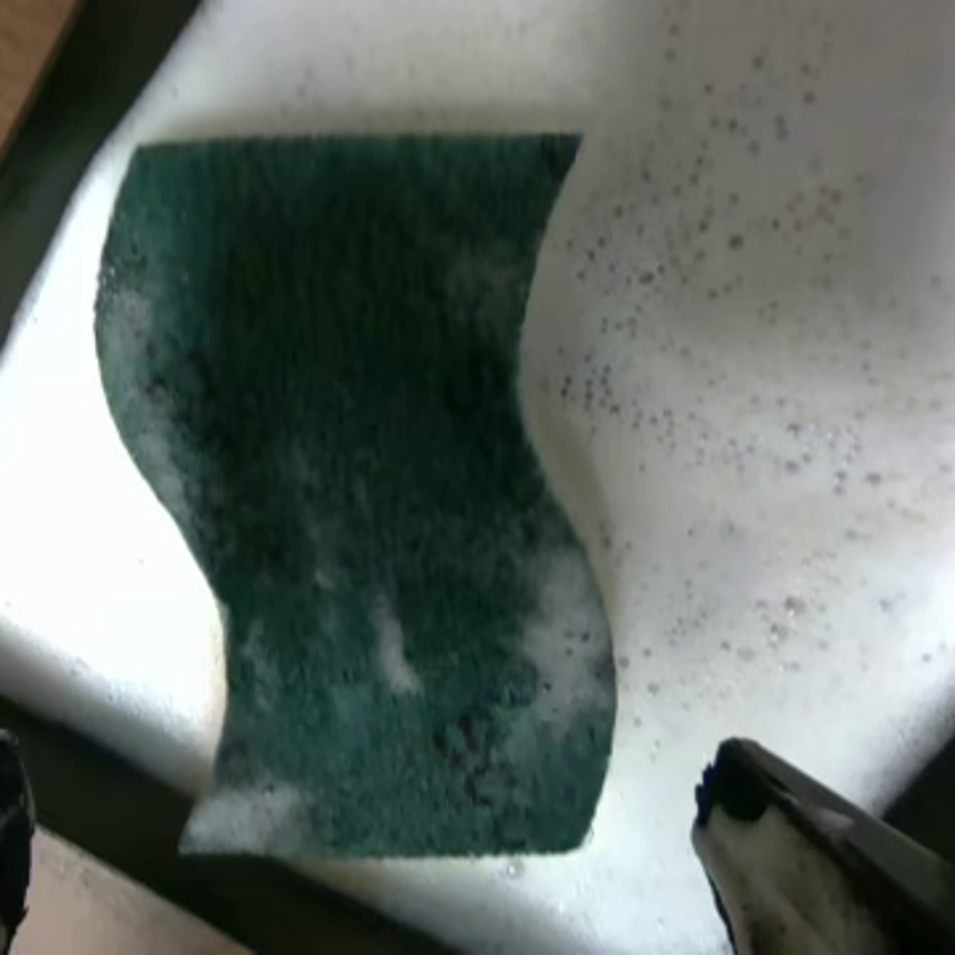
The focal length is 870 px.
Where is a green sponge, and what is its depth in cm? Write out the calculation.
Location: (359, 478)
Edge pixels: (329, 136), (380, 858)
Apparent span = sqrt((380 - 329)**2 + (858 - 136)**2) = 724 px
Actual span ~ 12.7 cm
Depth = focal length * actual span / apparent span = 870 * 12.7 / 724 = 15.3 cm
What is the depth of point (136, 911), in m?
0.191
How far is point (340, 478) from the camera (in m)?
0.145
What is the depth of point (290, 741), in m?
0.156
